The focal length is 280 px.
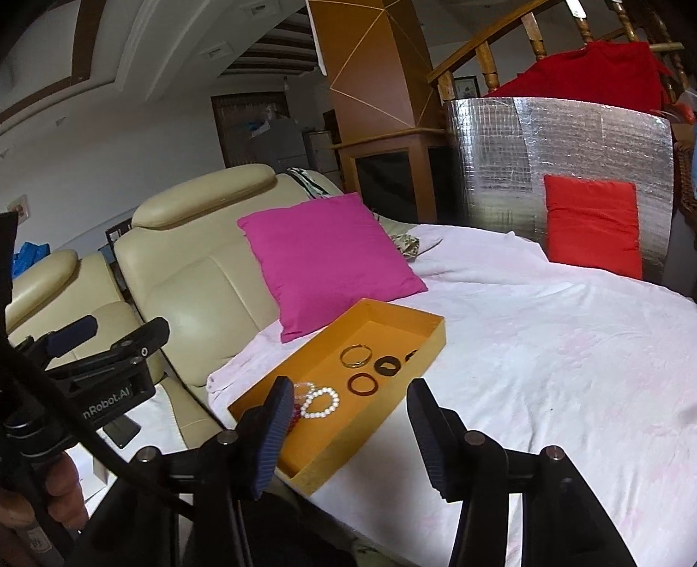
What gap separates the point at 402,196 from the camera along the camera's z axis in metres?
1.163

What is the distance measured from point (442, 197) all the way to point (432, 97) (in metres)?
0.487

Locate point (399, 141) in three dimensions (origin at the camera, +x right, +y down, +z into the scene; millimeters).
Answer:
(199, -569, 1023)

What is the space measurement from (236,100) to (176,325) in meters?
4.787

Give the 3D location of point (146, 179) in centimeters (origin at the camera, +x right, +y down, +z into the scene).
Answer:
(-282.3, -154.7, 307.5)

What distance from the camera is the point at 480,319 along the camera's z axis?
1.863ft

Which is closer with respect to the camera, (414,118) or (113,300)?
(113,300)

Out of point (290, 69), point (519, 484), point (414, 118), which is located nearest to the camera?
point (519, 484)

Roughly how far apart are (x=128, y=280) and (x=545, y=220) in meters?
1.529

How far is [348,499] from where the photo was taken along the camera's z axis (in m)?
0.299

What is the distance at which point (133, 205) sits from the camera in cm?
300.7

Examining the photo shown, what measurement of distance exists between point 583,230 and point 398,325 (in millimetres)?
782

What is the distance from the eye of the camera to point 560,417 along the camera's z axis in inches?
11.69

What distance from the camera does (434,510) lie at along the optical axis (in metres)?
0.249

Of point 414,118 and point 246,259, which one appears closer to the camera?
point 246,259

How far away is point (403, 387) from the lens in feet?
1.363

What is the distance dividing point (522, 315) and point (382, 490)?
46.1cm

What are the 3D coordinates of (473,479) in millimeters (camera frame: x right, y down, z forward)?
(37, 55, 62)

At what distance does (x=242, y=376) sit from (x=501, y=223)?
116.2 cm

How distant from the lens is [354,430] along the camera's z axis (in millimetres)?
346

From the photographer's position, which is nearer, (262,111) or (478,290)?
(478,290)

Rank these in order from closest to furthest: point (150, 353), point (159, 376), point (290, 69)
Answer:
1. point (150, 353)
2. point (159, 376)
3. point (290, 69)

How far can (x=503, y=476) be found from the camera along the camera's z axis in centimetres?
5.8
